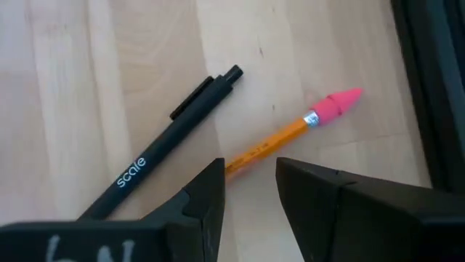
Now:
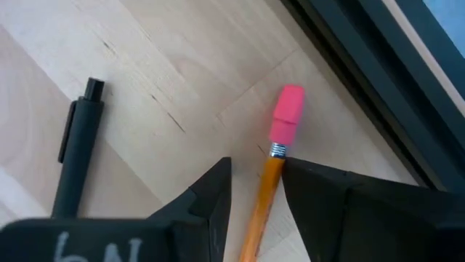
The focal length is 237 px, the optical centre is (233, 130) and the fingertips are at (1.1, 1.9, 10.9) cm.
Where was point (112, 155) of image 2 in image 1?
[211, 130]
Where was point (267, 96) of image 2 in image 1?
[364, 157]
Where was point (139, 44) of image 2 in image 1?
[285, 63]
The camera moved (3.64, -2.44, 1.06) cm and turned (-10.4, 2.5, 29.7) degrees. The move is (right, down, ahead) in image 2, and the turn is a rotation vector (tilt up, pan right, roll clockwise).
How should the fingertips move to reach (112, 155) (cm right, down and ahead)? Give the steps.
Match in image 1: (211, 130)
Lens distortion: small
Corrected for the turn = (211, 130) rotated by (10.4, -2.5, -29.7) degrees = (193, 102)
Disparity in x = 193 - 112 = 81 px
Pixels from centre = 193 - 233 = -40 px
Depth = (focal length × move right - pixels from centre × move ahead) / disparity = (237 × 3.64 - (-40) × 1.06) / 81 = (862.68 - (-42.4)) / 81 = 905.08 / 81 = 11.2 cm
Right of the camera = (x - centre x) × depth / focal length = (112 - 233) × 11.2 / 237 = -5.7 cm
Down from the camera = (y - centre y) × depth / focal length = (155 - 130) × 11.2 / 237 = 1.2 cm
From the fingertips = (right, down, depth) - fingertips = (-5.7, 1.2, 11.2) - (1.1, 1.9, 10.9) = (-6.8, -0.7, 0.3) cm
Is that point where the fingertips would close? no
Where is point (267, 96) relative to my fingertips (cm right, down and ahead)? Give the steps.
Match in image 1: (364, 157)
Lens distortion: small
Corrected for the turn = (364, 157) rotated by (10.4, -2.5, -29.7) degrees = (339, 50)
Disparity in x = 339 - 267 = 72 px
Pixels from centre = 339 - 233 = 106 px
Depth = (focal length × move right - pixels from centre × move ahead) / disparity = (237 × 3.64 - 106 × 1.06) / 72 = (862.68 - 112.36) / 72 = 750.32 / 72 = 10.4 cm
Right of the camera = (x - centre x) × depth / focal length = (267 - 233) × 10.4 / 237 = 1.5 cm
Down from the camera = (y - centre y) × depth / focal length = (96 - 130) × 10.4 / 237 = -1.5 cm
From the fingertips = (right, down, depth) - fingertips = (1.5, -1.5, 10.4) - (1.1, 1.9, 10.9) = (0.4, -3.4, -0.5) cm
Is that point where the fingertips would close? no
